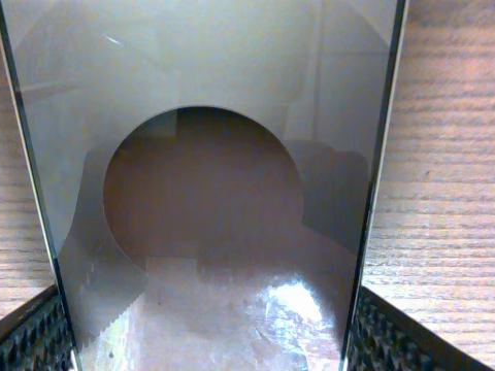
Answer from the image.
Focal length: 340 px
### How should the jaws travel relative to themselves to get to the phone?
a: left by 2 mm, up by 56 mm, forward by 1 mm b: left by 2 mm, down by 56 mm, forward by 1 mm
a: left by 2 mm, up by 56 mm, forward by 1 mm

